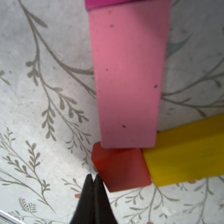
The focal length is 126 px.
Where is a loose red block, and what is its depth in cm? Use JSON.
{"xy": [121, 168], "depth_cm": 7.3}
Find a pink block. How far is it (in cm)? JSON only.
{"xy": [128, 78], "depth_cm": 5.3}
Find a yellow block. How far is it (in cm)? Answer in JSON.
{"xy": [208, 151], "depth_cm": 6.4}
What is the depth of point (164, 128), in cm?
7.8
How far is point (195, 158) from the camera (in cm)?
6.7
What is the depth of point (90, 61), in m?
0.066
